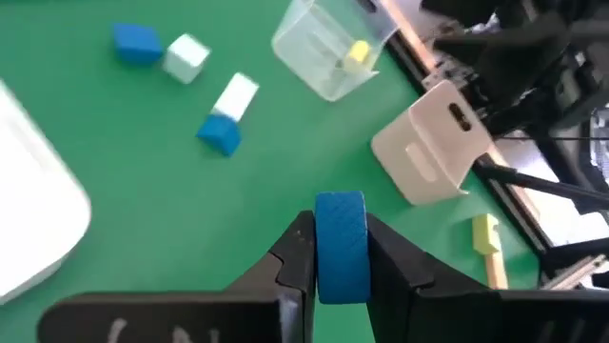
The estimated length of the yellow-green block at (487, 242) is six centimetres.
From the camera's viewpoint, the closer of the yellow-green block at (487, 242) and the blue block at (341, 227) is the blue block.
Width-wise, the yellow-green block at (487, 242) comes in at four centimetres.
